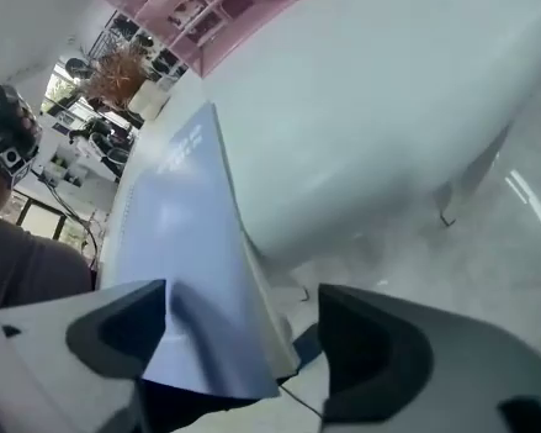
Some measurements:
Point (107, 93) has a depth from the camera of 0.305 m.
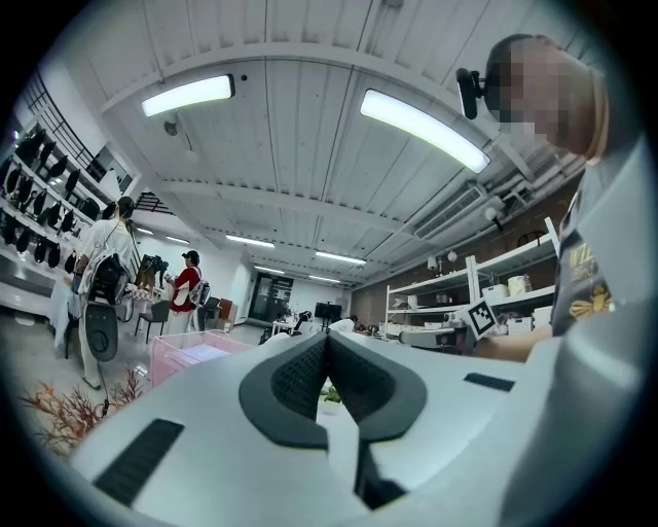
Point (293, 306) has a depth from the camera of 4.903 m.
